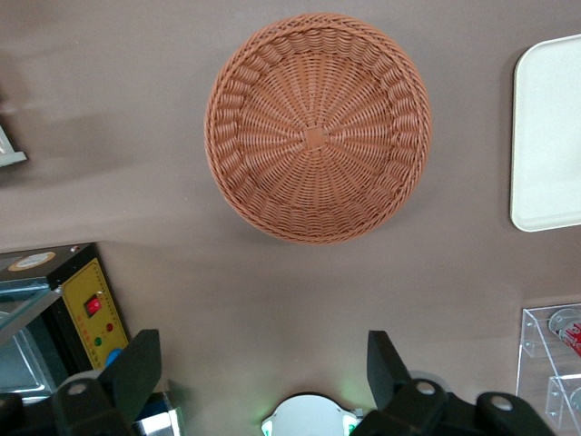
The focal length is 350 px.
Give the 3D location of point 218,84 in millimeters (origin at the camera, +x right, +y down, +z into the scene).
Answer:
(-92, -171, 434)

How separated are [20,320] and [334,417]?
518 millimetres

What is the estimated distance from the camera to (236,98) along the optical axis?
1.536 ft

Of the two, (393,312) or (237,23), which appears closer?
(237,23)

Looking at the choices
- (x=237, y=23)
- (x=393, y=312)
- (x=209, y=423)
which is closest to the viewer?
(x=237, y=23)

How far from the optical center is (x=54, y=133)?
1.706ft

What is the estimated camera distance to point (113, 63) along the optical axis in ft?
1.587

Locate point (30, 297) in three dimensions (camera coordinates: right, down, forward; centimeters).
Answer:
(-34.8, 9.9, 46.4)

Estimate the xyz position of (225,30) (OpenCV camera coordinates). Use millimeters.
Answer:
(-89, -255, 464)

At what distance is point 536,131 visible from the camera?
1.617ft

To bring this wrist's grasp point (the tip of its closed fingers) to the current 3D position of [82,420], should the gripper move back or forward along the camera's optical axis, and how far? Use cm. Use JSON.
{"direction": "back", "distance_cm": 7.5}

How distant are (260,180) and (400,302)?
316 millimetres

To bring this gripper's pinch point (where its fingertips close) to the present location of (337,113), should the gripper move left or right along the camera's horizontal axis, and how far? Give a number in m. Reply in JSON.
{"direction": "right", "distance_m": 0.073}

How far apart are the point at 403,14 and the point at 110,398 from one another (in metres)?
0.510

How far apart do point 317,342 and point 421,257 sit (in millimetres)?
239

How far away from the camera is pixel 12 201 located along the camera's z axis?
56.0cm

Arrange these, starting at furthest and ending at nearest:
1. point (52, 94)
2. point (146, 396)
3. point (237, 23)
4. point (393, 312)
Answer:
point (393, 312), point (52, 94), point (237, 23), point (146, 396)

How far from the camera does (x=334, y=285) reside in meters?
0.593

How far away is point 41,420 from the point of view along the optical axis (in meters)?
0.098

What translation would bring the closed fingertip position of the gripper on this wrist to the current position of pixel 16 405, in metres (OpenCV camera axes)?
(-0.068, 0.001, -0.061)

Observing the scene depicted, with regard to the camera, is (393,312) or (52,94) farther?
(393,312)

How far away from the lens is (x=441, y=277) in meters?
0.581

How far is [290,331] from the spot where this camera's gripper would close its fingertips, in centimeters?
48.7

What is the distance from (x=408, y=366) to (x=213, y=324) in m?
0.366

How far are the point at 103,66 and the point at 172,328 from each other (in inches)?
17.20

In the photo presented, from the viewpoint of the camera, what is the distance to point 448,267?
0.574 m
